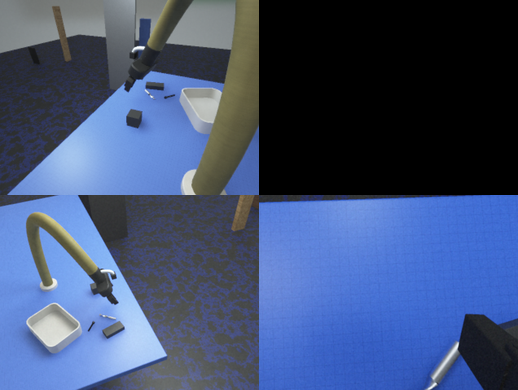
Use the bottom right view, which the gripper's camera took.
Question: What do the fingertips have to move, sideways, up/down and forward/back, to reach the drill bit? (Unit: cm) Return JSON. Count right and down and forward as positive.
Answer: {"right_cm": 6.7, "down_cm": 6.2, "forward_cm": 4.7}

